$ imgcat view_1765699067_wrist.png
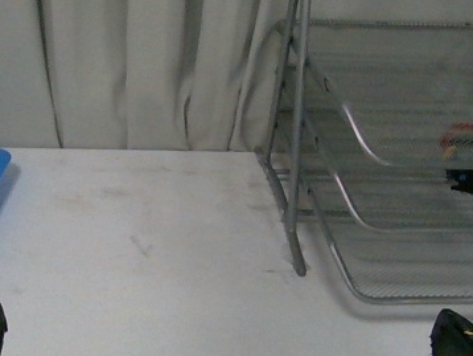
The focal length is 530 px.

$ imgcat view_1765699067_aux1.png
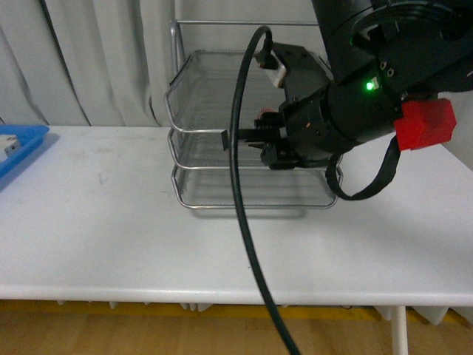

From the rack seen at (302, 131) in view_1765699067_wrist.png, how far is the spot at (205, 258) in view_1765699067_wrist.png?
It comes to 16.1 cm.

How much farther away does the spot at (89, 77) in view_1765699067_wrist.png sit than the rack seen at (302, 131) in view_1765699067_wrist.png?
I'd say 12.4 cm.

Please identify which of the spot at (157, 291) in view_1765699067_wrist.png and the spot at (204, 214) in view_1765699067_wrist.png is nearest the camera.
Pretty sure it's the spot at (157, 291) in view_1765699067_wrist.png.

